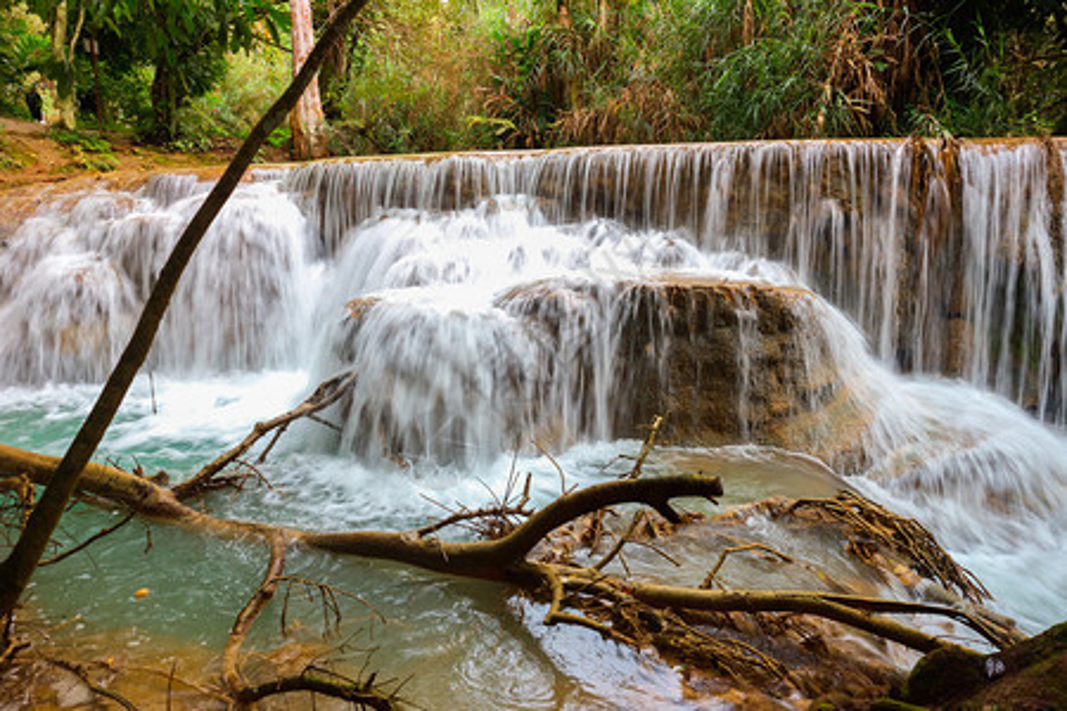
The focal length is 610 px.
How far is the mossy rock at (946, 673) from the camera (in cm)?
142.7
